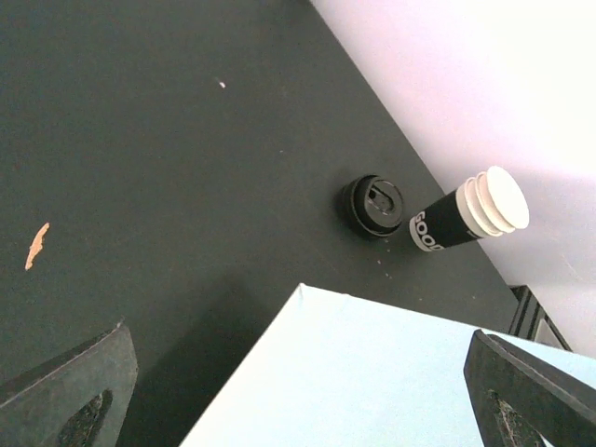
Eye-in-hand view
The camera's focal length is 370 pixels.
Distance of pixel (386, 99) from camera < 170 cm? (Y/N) Y
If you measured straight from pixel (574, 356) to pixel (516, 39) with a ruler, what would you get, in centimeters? About 52.3 cm apart.
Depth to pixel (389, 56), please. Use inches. The depth is 26.9 in.
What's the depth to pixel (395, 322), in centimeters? It's 27.5 cm away.
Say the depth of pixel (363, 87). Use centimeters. Its depth is about 65.4 cm.
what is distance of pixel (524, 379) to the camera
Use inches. It's 2.8 in away.
